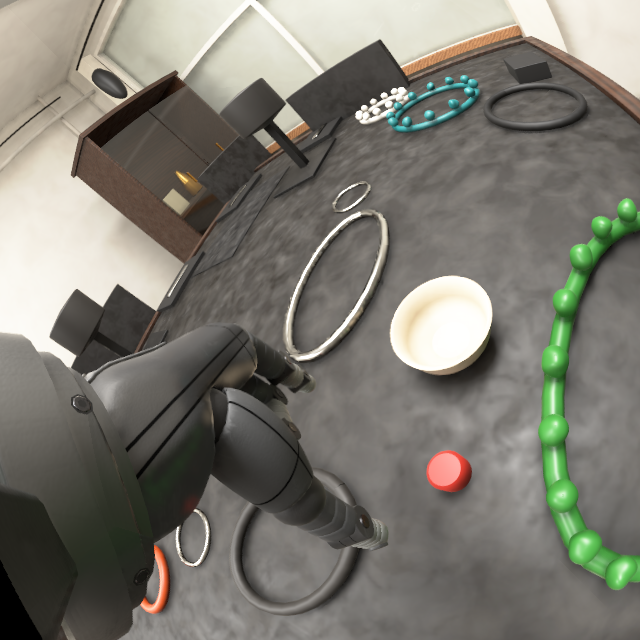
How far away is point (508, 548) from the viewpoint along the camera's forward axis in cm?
15.1

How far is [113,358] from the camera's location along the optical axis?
1.027 meters

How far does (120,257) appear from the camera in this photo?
2549 mm

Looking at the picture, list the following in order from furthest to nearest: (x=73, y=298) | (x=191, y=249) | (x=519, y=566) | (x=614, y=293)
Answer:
(x=191, y=249) > (x=73, y=298) > (x=614, y=293) > (x=519, y=566)

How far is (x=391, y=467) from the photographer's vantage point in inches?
10.07

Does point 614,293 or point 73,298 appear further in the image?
point 73,298

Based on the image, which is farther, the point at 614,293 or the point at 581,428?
the point at 614,293

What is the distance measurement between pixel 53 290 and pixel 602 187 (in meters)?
3.295

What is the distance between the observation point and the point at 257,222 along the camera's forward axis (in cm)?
92.5

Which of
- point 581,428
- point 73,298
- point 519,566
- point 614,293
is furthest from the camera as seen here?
point 73,298

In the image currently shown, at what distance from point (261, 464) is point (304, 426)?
0.967 feet

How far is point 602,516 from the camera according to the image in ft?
0.380

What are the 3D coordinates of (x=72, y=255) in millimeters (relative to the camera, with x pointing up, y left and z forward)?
(608, 2335, 2165)

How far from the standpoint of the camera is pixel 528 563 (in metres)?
0.133

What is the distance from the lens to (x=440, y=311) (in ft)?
0.988

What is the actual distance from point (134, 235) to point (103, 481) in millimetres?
3366

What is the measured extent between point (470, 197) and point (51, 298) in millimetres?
3101

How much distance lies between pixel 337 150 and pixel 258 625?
1.106 meters

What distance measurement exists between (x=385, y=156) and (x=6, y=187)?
336.5cm

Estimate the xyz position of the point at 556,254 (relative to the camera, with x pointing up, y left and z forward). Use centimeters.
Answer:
(7.0, -25.2, 25.1)

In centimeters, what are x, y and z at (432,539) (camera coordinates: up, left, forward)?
(-18.0, -9.2, 19.2)

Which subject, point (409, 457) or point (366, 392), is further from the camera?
point (366, 392)

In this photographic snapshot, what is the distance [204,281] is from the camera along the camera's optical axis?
0.942m
